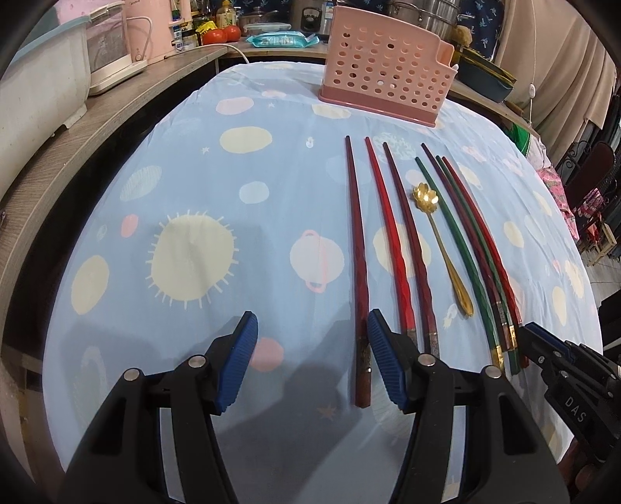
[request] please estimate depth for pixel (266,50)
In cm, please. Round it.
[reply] approx. 45 cm
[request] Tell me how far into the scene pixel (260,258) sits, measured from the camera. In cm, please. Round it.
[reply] approx. 15 cm
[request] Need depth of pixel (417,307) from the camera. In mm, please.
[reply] approx. 139 mm
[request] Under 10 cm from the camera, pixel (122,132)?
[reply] no
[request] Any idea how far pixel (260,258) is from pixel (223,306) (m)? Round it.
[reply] approx. 0.04 m
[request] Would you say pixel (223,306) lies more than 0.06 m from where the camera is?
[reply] yes
